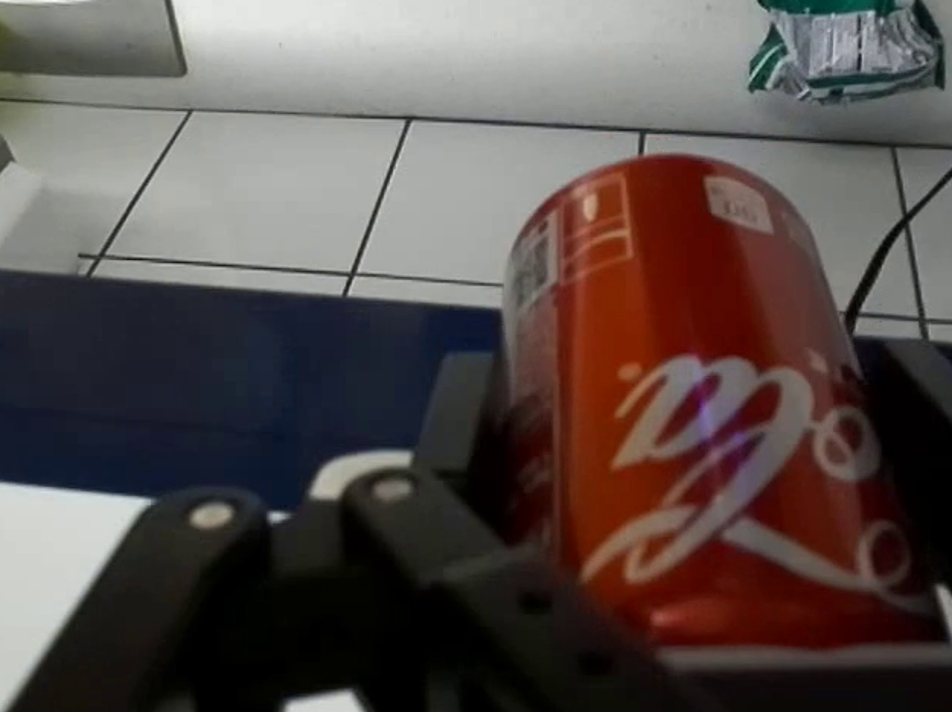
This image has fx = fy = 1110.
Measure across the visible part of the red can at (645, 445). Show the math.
True size: about 5.0 cm
Edge pixels: (503, 493), (859, 375)
Apparent size = sqrt((859 - 503)^2 + (493 - 375)^2) = 375 px
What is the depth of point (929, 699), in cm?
9.0
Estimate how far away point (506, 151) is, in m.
0.940
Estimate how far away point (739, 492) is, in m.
0.126
